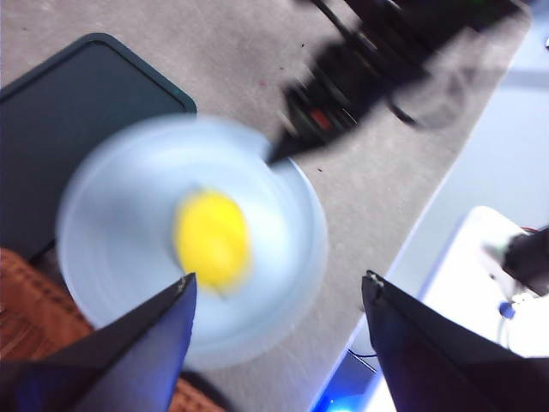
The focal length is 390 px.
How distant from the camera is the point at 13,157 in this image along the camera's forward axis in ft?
1.255

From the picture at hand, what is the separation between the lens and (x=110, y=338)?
8.7cm

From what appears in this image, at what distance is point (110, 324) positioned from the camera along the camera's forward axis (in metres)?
0.094

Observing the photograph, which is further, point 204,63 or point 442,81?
point 442,81

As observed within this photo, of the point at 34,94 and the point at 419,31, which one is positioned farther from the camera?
the point at 34,94

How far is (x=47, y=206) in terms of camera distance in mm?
369

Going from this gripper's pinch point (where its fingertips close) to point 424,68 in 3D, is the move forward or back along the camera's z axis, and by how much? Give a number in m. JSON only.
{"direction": "forward", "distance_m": 0.133}

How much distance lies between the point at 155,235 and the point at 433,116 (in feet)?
1.286

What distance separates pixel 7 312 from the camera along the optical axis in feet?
1.059

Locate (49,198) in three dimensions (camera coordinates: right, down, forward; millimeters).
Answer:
(-220, -7, 372)

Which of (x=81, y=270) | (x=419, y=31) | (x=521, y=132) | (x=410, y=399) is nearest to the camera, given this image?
(x=410, y=399)

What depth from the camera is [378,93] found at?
0.274 meters

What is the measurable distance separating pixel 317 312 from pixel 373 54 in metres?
0.244

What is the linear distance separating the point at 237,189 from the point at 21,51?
29.2 centimetres

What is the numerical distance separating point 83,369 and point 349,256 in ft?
1.209

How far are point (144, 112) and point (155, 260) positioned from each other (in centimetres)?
19.0

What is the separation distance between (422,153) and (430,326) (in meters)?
0.438

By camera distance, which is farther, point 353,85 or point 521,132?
point 521,132

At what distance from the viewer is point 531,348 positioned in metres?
0.409

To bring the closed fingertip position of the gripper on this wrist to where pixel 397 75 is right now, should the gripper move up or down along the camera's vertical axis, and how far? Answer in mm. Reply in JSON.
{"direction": "up", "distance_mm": 116}

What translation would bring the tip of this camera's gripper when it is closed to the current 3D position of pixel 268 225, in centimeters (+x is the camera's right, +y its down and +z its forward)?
(-1.3, -0.7, 26.8)

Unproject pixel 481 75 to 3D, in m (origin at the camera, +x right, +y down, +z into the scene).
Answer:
(0.293, -0.191, 0.572)

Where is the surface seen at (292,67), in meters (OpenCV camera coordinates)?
(0.016, -0.181, 0.508)

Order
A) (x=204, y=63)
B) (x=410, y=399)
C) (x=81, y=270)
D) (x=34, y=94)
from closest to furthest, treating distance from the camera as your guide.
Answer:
(x=410, y=399), (x=81, y=270), (x=34, y=94), (x=204, y=63)

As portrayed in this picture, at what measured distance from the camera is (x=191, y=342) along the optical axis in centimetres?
34.5

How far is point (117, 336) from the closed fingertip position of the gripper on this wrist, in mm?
58

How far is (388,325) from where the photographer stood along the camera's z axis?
4.17 inches
